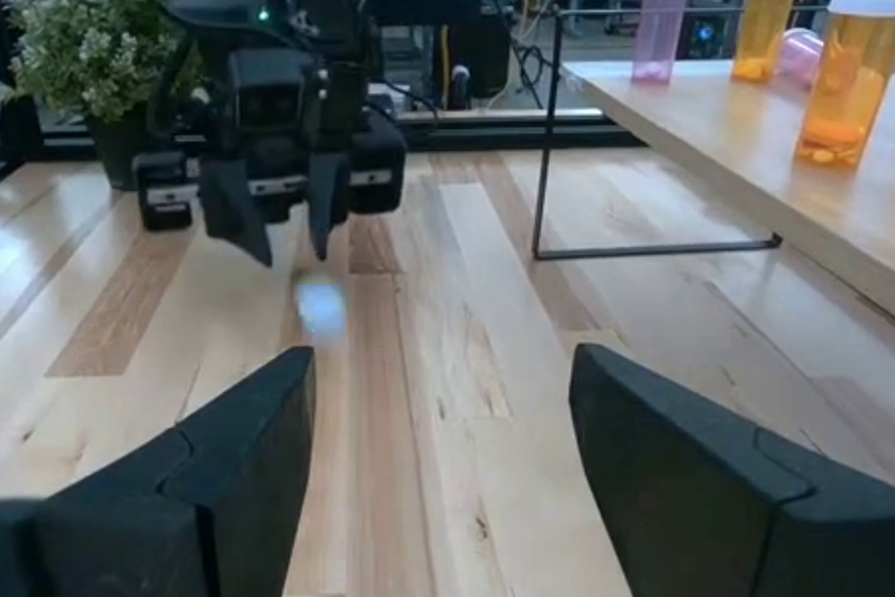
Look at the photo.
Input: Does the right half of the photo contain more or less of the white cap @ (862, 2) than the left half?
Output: more
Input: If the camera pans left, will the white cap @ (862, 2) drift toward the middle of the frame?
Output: no
